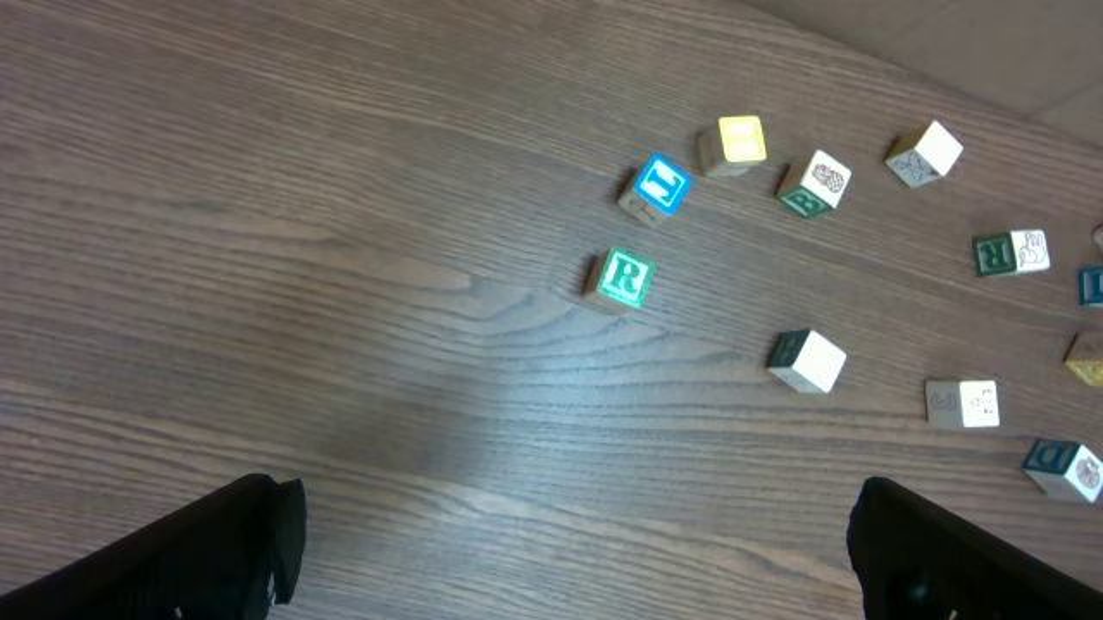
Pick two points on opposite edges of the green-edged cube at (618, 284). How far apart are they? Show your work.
Physical size: about 3.8 cm
Endpoints: (608, 311), (631, 253)
Apparent size = sqrt((631 - 608)^2 + (311 - 253)^2) = 62 px
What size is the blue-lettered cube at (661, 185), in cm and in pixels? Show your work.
Physical size: about 3.9 cm
Endpoints: (637, 217), (677, 166)
Apparent size = sqrt((677 - 637)^2 + (217 - 166)^2) = 65 px
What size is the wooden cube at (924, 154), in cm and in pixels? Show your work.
Physical size: about 3.8 cm
Endpoints: (906, 137), (944, 174)
Apparent size = sqrt((944 - 906)^2 + (174 - 137)^2) = 53 px
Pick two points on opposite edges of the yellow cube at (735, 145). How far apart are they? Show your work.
Physical size: about 4.1 cm
Endpoints: (700, 149), (764, 143)
Apparent size = sqrt((764 - 700)^2 + (149 - 143)^2) = 64 px
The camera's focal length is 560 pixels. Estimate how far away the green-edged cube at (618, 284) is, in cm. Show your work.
Depth = focal length * physical size / apparent size = 560 * 3.8 / 62 = 34.3 cm
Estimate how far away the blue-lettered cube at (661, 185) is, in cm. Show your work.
Depth = focal length * physical size / apparent size = 560 * 3.9 / 65 = 33.6 cm
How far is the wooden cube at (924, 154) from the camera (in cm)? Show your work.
Depth = focal length * physical size / apparent size = 560 * 3.8 / 53 = 40.2 cm
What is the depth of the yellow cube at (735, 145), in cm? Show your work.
Depth = focal length * physical size / apparent size = 560 * 4.1 / 64 = 35.9 cm
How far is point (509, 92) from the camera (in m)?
0.37
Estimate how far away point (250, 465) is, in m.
0.31
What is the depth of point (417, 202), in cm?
34.4
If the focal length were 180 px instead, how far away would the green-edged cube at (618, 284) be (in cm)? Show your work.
Depth = focal length * physical size / apparent size = 180 * 3.8 / 62 = 11.0 cm
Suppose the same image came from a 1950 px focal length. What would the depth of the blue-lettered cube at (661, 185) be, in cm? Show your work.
Depth = focal length * physical size / apparent size = 1950 * 3.9 / 65 = 117.0 cm
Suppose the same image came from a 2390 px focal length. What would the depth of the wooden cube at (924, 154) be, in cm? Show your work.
Depth = focal length * physical size / apparent size = 2390 * 3.8 / 53 = 171.4 cm
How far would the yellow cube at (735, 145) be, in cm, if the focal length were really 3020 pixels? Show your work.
Depth = focal length * physical size / apparent size = 3020 * 4.1 / 64 = 193.5 cm
